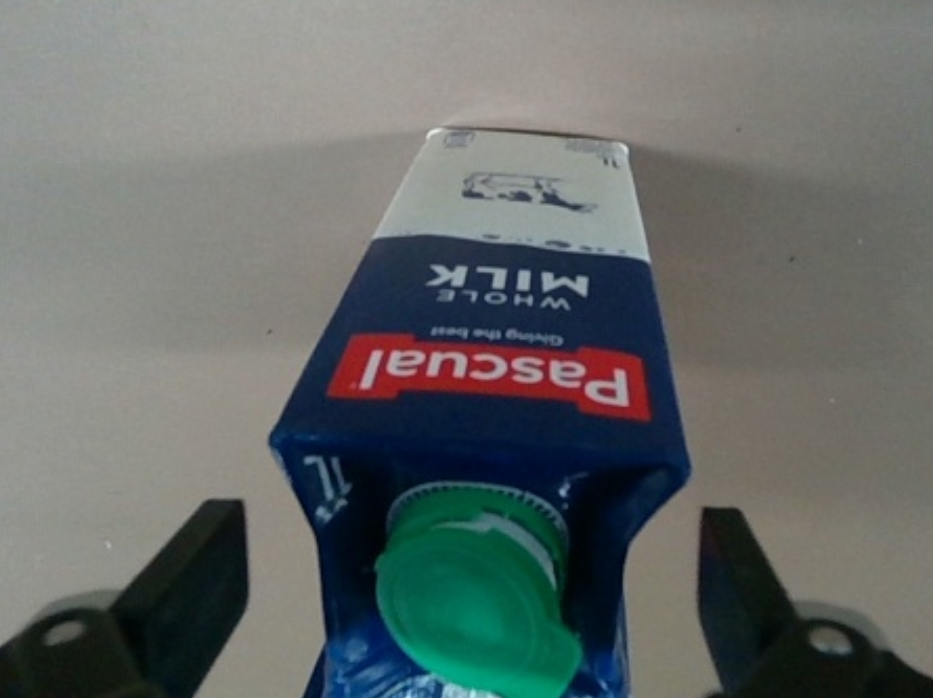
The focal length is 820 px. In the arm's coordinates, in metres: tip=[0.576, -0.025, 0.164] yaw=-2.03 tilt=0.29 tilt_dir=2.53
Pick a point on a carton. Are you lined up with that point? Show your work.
Carton: at (500, 344)
Spot straight below the gripper: (473, 555)
Offset right in the picture ≈ 0.006 m
Offset up in the picture ≈ 0.042 m
Picture right, in the arm's axes = (cos(yaw), sin(yaw)) = (cos(-2.03), sin(-2.03)) = (-0.443, -0.896)
Picture up, in the arm's axes = (-sin(yaw), cos(yaw)) = (0.896, -0.443)
Move = offset right · picture right + offset up · picture up = 0.006 · (-0.443, -0.896) + 0.042 · (0.896, -0.443) = (0.035, -0.024) m
Goal = tip + move = (0.576, -0.025) + (0.035, -0.024) = (0.611, -0.049) m
Distance to move = √(0.035² + (-0.024)²) = 0.042 m
Lined up (within 0.02 m)? 0.042 ≥ 0.02, so no
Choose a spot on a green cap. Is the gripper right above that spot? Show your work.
Green cap: at (474, 596)
Spot straight below the gripper: (473, 555)
Offset right in the picture ≈ 0.005 m
Offset up in the picture ≈ 0.023 m (as if seen from straight overhead; perspective puts the point's pixel below the landing spot)
Picture right, in the arm's axes = (cos(yaw), sin(yaw)) = (cos(-2.03), sin(-2.03)) = (-0.443, -0.896)
Picture up, in the arm's axes = (-sin(yaw), cos(yaw)) = (0.896, -0.443)
Move = offset right · picture right + offset up · picture up = 0.005 · (-0.443, -0.896) + 0.023 · (0.896, -0.443) = (0.018, -0.015) m
Goal = tip + move = (0.576, -0.025) + (0.018, -0.015) = (0.594, -0.040) m
Distance to move = √(0.018² + (-0.015)²) = 0.023 m
Lined up (within 0.02 m)? 0.023 ≥ 0.02, so no
